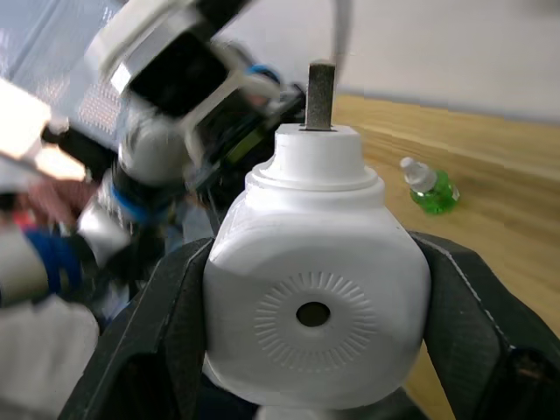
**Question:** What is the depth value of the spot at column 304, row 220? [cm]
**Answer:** 8 centimetres.

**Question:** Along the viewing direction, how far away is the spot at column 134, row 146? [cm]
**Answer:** 26 centimetres.

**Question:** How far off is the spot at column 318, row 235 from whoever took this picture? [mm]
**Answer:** 75 millimetres.

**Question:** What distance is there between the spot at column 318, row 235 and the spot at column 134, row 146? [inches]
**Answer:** 9 inches.

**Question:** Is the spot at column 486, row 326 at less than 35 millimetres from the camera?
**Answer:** No.

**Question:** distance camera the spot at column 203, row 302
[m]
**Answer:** 0.08 metres.

